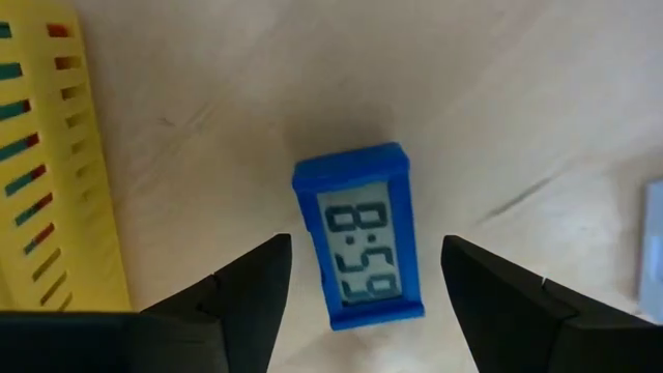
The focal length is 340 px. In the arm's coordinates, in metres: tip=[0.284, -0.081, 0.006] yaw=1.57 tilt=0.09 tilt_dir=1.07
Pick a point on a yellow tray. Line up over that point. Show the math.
Yellow tray: pixel (52, 167)
Where the gripper would land: (365, 248)
Gap right in the picture ≈ -0.083 m
Gap up in the picture ≈ 0.033 m
Picture right, in the arm's axes = (cos(yaw), sin(yaw)) = (cos(1.57), sin(1.57)) = (0.001, 1.000)
Picture up, in the arm's axes = (-sin(yaw), cos(yaw)) = (-1.000, 0.001)
Move = gap right × picture right + gap up × picture up = -0.083 × (0.001, 1.000) + 0.033 × (-1.000, 0.001) = (-0.033, -0.083) m
Goal = tip + move = (0.284, -0.081) + (-0.033, -0.083) = (0.251, -0.164) m
Distance to move = √((-0.033)² + (-0.083)²) = 0.089 m
Lined up before moving (within 0.02 m)? 0.089 ≥ 0.02, so no
